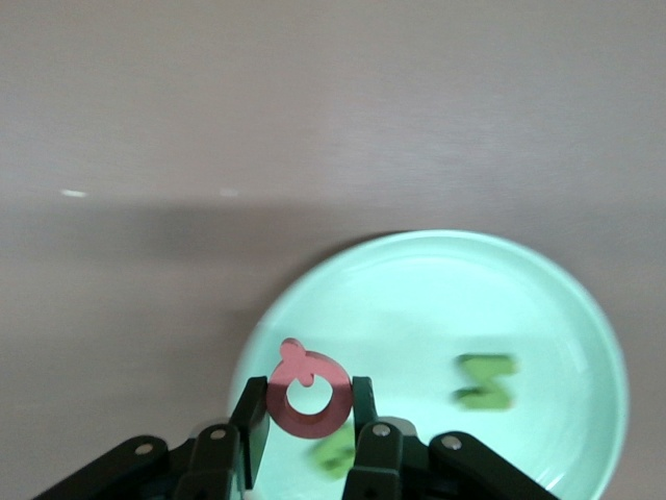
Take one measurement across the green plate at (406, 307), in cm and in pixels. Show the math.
Actual span ≈ 17.5 cm
Edges: (282, 295), (627, 397)
Span in the image = sqrt((627 - 282)^2 + (397 - 295)^2) = 360 px
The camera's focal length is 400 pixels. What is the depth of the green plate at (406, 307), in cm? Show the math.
Depth = focal length * actual span / span in the image = 400 * 17.5 / 360 = 19.4 cm
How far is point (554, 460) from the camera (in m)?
0.22
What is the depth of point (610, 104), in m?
0.20
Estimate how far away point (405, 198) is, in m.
0.21
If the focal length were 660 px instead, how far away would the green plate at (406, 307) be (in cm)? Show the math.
Depth = focal length * actual span / span in the image = 660 * 17.5 / 360 = 32.1 cm
